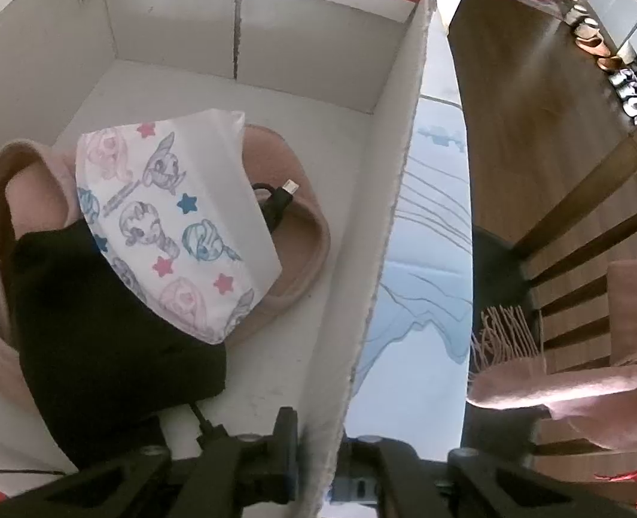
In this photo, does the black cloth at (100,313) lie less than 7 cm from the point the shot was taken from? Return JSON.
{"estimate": false}
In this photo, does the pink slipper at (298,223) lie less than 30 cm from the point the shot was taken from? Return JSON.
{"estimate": true}
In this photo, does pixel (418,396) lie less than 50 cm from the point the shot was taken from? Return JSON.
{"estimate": true}
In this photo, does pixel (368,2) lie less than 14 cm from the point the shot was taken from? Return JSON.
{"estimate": false}
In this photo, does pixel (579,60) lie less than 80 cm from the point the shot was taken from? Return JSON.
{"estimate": false}
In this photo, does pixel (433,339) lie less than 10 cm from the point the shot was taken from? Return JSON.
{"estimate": false}
